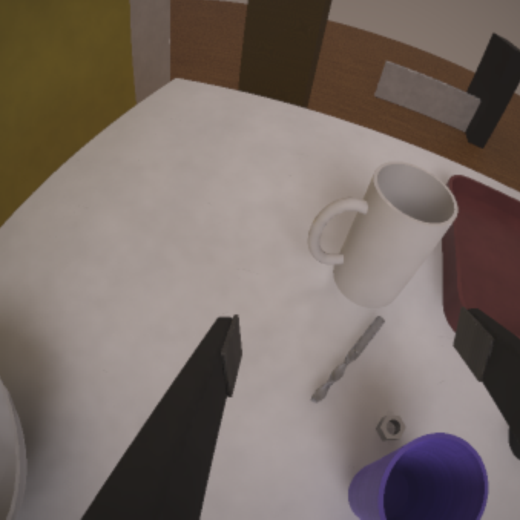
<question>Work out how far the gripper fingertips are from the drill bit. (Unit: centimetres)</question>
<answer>The drill bit sits 17.6 cm from the gripper's fingertips.</answer>
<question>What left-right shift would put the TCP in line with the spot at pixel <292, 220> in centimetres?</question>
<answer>With respect to the gripper tips, the lateral displacement of the spot at pixel <292, 220> is 2.1 cm left.</answer>
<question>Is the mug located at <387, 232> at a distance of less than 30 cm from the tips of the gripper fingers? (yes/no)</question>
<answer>yes</answer>
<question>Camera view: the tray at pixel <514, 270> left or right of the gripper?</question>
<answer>The tray lies to the gripper's right.</answer>
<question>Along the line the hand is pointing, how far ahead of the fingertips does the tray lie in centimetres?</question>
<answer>The forward offset of the tray from the gripper's fingertips along the gripper's pointing direction is 25.8 cm.</answer>
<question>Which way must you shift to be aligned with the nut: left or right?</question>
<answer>Measured against the claw, the nut lies right.</answer>
